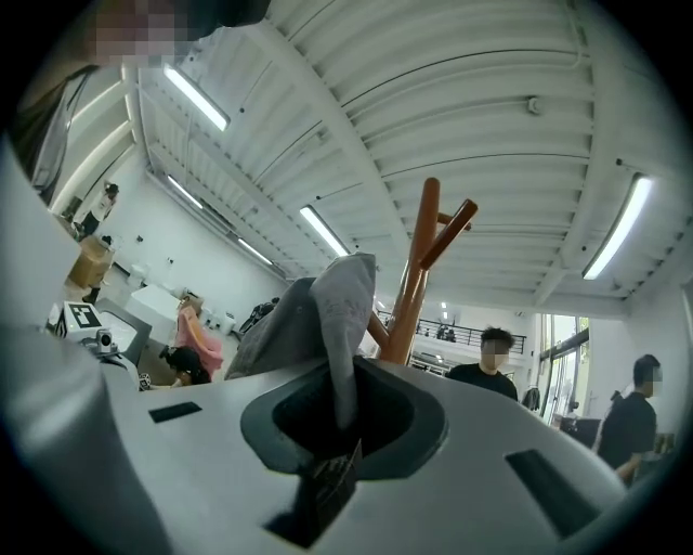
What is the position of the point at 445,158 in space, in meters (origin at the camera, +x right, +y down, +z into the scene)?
(0.802, -0.948, 1.043)

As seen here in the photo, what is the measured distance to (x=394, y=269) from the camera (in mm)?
2881

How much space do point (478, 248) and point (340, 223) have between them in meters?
1.883

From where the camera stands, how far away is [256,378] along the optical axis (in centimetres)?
7.5

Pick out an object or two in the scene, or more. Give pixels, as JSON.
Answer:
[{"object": "grey cloth", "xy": [324, 304]}]

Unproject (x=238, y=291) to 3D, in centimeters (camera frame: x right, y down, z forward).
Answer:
(-337.2, 48.6, 456.0)

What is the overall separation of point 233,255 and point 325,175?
414.8cm

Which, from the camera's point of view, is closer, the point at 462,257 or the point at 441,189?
the point at 441,189

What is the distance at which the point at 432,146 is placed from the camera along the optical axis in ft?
3.318

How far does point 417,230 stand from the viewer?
0.223 meters

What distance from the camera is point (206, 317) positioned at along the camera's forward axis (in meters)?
3.840

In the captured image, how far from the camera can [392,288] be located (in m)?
3.303

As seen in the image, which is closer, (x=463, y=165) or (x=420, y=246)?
(x=420, y=246)

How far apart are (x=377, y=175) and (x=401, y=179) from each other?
0.766 feet

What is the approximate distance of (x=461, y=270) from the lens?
2.116 metres

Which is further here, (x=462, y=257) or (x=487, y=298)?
(x=487, y=298)

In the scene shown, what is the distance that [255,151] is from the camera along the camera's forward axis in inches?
64.78

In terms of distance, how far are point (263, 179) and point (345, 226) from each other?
144.1 centimetres
